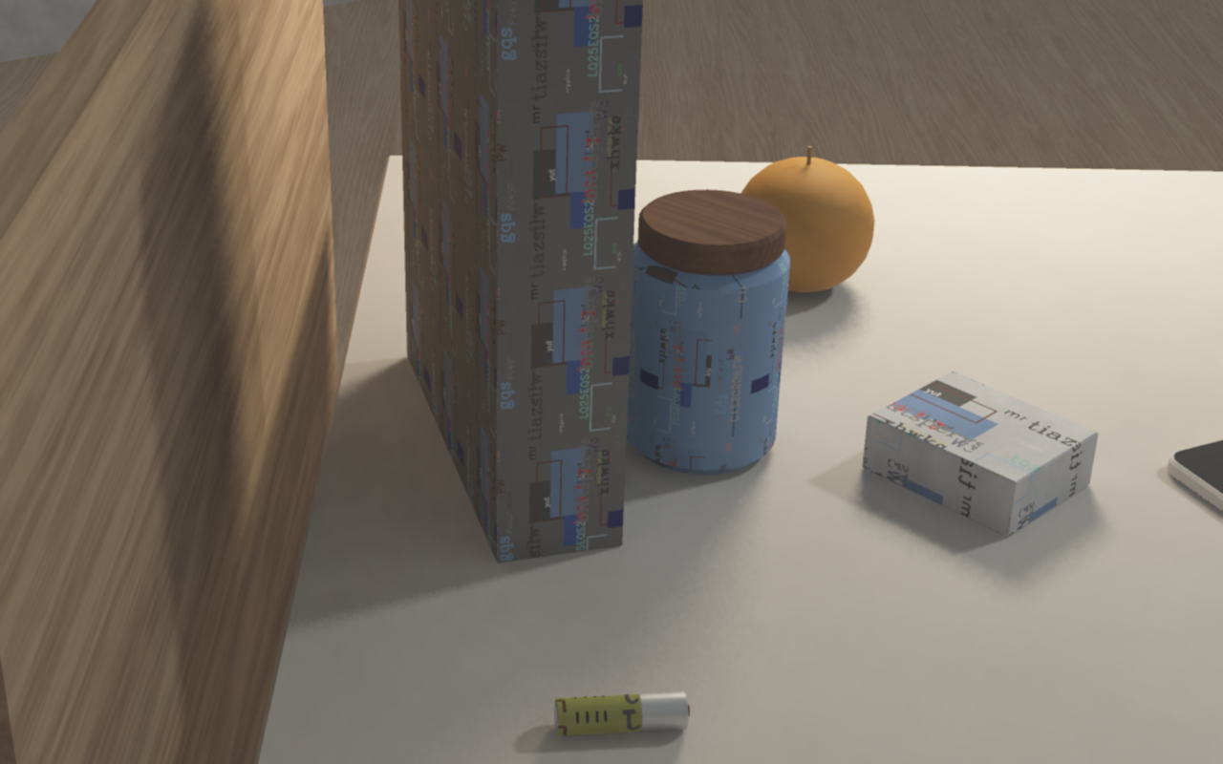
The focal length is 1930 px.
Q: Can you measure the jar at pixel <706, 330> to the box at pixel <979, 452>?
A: 137 mm.
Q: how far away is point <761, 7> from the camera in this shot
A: 4358 mm.
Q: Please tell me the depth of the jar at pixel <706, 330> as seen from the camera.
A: 864 mm.
